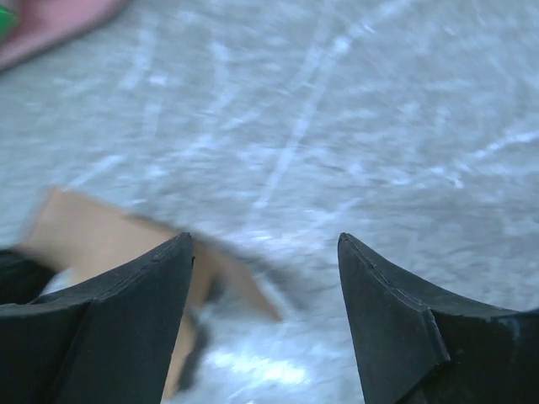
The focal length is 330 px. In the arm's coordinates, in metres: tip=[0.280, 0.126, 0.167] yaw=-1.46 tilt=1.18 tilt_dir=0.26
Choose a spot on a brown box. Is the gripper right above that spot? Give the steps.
Brown box: pixel (79, 233)
Where the gripper would land: (333, 267)
Error right in the picture ~ -0.185 m
Error up in the picture ~ 0.023 m
Picture right, in the arm's axes = (cos(yaw), sin(yaw)) = (cos(-1.46), sin(-1.46)) = (0.111, -0.994)
Picture up, in the arm's axes = (-sin(yaw), cos(yaw)) = (0.994, 0.111)
Move = error right * picture right + error up * picture up = -0.185 * (0.111, -0.994) + 0.023 * (0.994, 0.111) = (0.002, 0.186) m
Goal = tip + move = (0.280, 0.126) + (0.002, 0.186) = (0.282, 0.312) m
Distance to move = sqrt(0.002**2 + 0.186**2) = 0.186 m
Lined up (within 0.02 m)? 0.186 >= 0.02, so no
